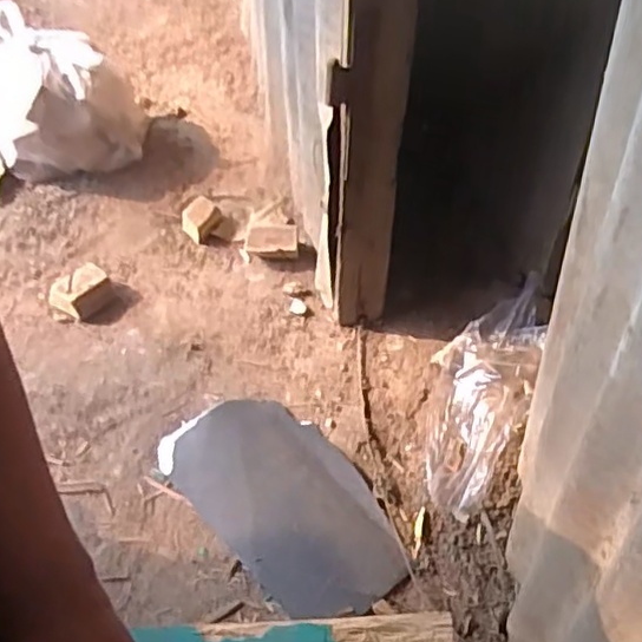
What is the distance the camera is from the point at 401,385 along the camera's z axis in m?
0.736

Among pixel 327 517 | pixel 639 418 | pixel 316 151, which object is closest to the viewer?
pixel 639 418

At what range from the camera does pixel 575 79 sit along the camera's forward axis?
689 mm

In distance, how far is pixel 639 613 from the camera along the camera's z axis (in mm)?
298

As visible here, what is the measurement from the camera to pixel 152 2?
1.148 meters

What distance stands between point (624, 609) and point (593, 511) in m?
0.071

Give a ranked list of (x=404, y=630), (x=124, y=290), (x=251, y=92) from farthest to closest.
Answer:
(x=251, y=92), (x=124, y=290), (x=404, y=630)

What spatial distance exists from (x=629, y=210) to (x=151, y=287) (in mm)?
589

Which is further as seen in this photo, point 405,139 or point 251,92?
point 251,92

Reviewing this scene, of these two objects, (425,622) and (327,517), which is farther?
(327,517)

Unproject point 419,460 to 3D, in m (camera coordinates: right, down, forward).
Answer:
(0.095, 0.135, 0.689)

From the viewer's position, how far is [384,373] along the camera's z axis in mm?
742

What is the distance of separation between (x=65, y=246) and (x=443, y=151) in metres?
0.426

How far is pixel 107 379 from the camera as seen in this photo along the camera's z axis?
0.753 meters

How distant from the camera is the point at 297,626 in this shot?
53.2cm

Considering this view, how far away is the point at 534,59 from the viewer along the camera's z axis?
2.309 ft

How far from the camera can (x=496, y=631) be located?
57.7 centimetres

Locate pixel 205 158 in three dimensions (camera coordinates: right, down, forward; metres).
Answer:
(-0.131, -0.188, 0.949)

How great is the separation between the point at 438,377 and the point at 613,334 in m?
0.365

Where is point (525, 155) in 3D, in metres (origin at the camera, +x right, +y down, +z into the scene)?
(0.217, -0.171, 0.778)

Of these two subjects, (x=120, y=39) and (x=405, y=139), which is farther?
(x=120, y=39)

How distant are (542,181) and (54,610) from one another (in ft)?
2.018

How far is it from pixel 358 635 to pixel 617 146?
0.379m
